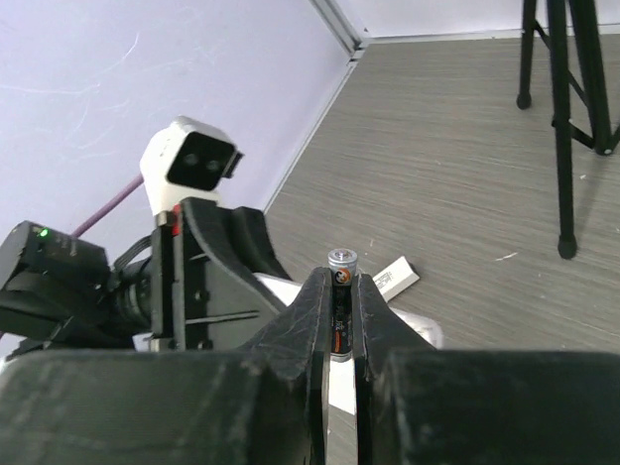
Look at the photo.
What's the camera depth reading for the surface at column 562, row 300? Report lengths in cm. Return JSON.
Answer:
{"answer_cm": 41.0}
How far away from the viewer does the surface at column 186, row 181 sit? Report lengths in cm. Return JSON.
Answer:
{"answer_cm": 30.4}
camera to the surface at column 376, row 65 distance pls
Report lengths in cm. Return JSON.
Answer:
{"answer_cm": 78.1}
how about the surface at column 389, row 142, is it farther than 130 cm from the camera
Return JSON.
Answer:
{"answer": false}
Depth estimate for the surface at column 547, row 260, please. Report lengths in cm. Return JSON.
Answer:
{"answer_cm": 43.8}
Let me check the distance from the surface at column 376, row 65 to the surface at column 275, row 35. Report lengths in cm. Return JSON.
Answer:
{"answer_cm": 19.3}
Is the surface at column 275, row 35 more in the foreground than the surface at column 96, row 116? Return JSON.
Answer:
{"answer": false}
Straight-line distance, the surface at column 562, row 300 to the surface at column 547, row 260? Report lengths in cm. Return JSON.
Answer:
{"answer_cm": 4.8}
